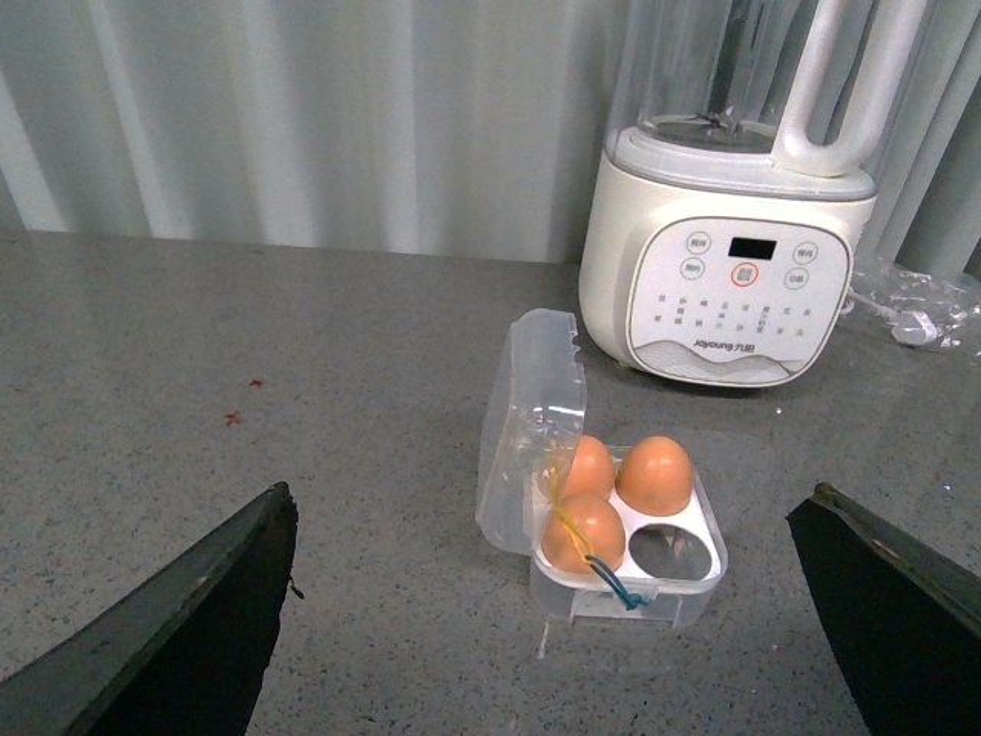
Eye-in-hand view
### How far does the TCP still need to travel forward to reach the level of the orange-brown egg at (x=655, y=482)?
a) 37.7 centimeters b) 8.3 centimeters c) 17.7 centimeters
c

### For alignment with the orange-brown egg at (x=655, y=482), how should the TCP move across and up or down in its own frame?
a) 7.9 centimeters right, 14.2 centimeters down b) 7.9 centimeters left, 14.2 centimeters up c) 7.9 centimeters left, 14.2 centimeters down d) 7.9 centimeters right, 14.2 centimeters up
a

